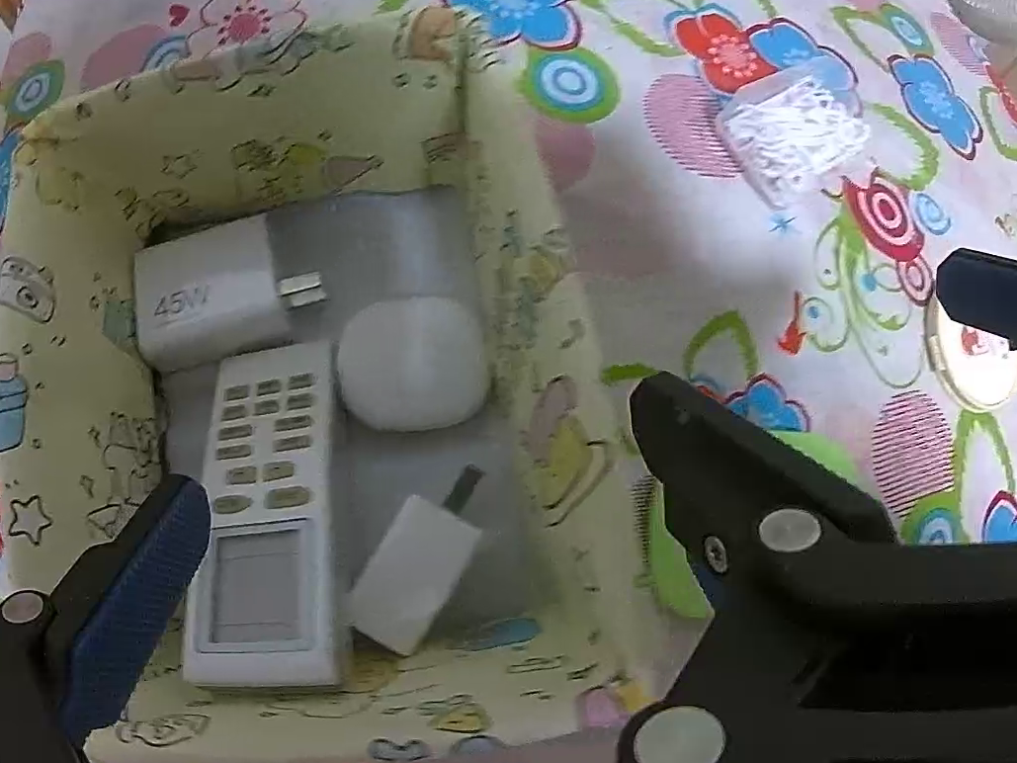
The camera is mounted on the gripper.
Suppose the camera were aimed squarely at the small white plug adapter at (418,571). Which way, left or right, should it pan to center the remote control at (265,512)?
left
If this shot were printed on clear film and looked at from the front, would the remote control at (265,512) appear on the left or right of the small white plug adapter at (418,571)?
left
